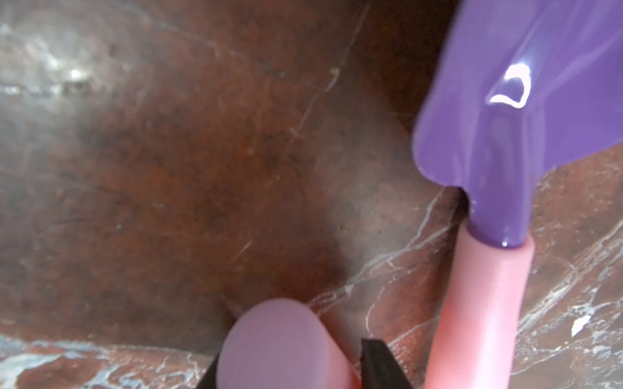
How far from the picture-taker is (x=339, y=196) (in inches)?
3.08

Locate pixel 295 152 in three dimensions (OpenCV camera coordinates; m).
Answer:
(-0.003, -0.008, 0.068)

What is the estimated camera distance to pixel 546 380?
200 mm

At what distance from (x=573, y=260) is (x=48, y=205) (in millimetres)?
163

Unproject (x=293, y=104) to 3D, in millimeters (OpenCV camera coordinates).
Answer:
(-4, -16, 62)

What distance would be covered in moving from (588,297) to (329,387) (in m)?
0.14

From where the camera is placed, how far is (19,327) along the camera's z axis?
0.07 metres

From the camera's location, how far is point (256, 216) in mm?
75

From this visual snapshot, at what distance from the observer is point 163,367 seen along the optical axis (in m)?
0.10

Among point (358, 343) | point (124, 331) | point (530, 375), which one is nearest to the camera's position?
point (124, 331)

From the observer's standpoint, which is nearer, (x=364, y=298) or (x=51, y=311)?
(x=51, y=311)

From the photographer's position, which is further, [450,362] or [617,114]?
[450,362]

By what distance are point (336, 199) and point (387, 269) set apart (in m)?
0.03

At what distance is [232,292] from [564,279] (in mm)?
129

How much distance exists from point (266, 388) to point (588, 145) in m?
0.09

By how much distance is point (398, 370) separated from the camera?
0.08m

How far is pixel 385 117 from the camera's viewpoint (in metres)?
0.07

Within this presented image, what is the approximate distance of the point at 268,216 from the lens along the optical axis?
0.249 feet

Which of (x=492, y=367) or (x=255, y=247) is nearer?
(x=255, y=247)

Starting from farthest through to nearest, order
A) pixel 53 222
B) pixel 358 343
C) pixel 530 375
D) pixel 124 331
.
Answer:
1. pixel 530 375
2. pixel 358 343
3. pixel 124 331
4. pixel 53 222

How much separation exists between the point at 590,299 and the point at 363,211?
136 millimetres

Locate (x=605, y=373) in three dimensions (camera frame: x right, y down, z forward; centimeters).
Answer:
(19.0, 10.7, 22.4)

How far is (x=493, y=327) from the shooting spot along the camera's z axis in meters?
0.09
